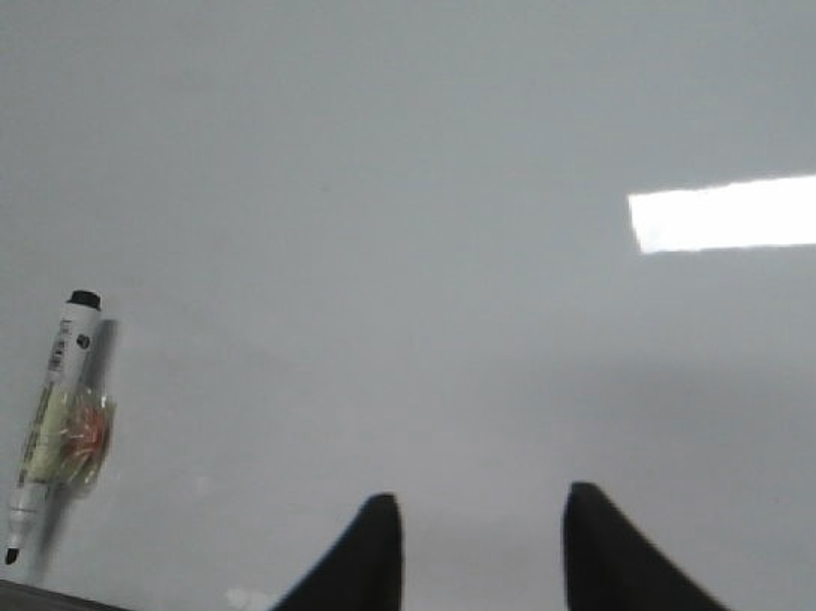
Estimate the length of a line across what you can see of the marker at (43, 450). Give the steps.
Actual size ~ 13.3 cm
Opposite edges: (13, 562), (87, 290)
Size in pixels = sqrt((87 - 13)**2 + (562 - 290)**2) = 282 px
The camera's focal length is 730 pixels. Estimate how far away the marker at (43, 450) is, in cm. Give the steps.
Distance = focal length * actual size / size in pixels = 730 * 13.3 / 282 = 34.4 cm
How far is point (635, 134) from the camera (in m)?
0.31
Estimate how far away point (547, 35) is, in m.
0.34
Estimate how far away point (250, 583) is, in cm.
32.1
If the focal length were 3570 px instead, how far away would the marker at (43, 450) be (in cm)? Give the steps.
Distance = focal length * actual size / size in pixels = 3570 * 13.3 / 282 = 168.4 cm
